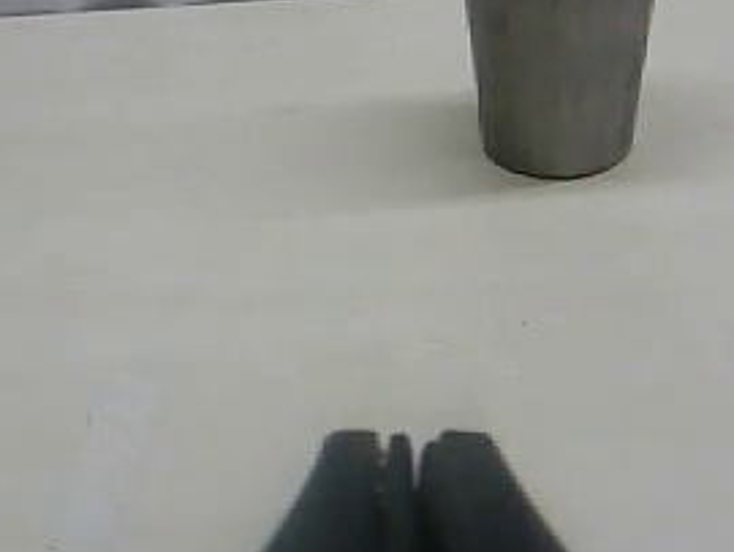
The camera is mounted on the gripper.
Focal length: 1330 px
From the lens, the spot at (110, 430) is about 41.0cm away.
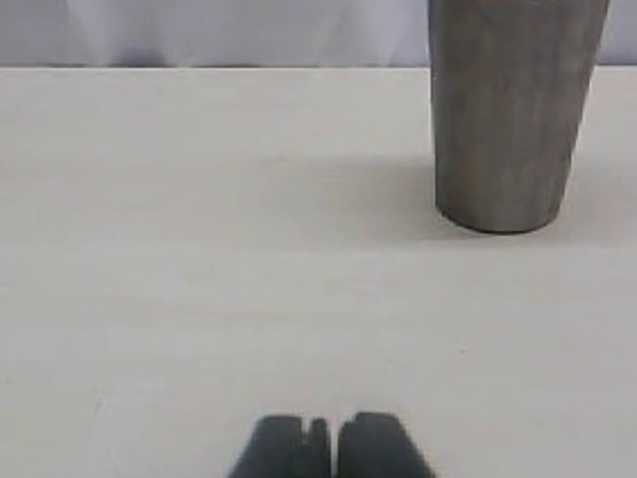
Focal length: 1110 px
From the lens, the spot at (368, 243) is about 51.0cm away.
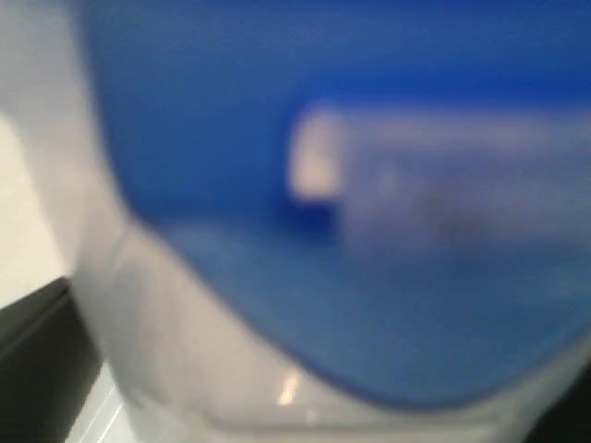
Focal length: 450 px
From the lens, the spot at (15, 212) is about 28.2cm away.
